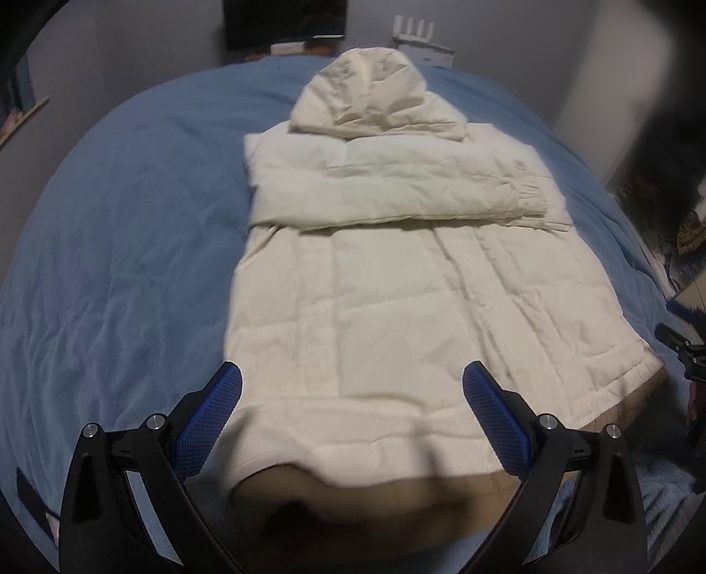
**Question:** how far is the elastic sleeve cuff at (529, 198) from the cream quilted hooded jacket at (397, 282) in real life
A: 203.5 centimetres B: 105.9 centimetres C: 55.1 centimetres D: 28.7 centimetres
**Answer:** D: 28.7 centimetres

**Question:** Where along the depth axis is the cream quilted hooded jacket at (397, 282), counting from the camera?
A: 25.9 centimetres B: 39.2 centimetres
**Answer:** A: 25.9 centimetres

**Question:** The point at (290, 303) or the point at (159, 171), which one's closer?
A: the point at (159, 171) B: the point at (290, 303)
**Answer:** B: the point at (290, 303)

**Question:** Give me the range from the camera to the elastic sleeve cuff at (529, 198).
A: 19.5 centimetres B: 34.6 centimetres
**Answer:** B: 34.6 centimetres

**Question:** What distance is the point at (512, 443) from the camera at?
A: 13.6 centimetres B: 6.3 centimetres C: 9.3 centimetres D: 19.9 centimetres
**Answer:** B: 6.3 centimetres

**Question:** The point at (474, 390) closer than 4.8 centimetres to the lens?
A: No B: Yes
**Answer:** A: No

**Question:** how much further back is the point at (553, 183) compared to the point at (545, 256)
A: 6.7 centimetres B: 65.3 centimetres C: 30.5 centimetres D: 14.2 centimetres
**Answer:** A: 6.7 centimetres

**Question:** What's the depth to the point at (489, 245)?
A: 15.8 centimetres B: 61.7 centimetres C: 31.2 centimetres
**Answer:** C: 31.2 centimetres

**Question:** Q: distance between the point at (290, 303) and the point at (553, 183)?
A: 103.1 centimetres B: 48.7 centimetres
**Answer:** B: 48.7 centimetres

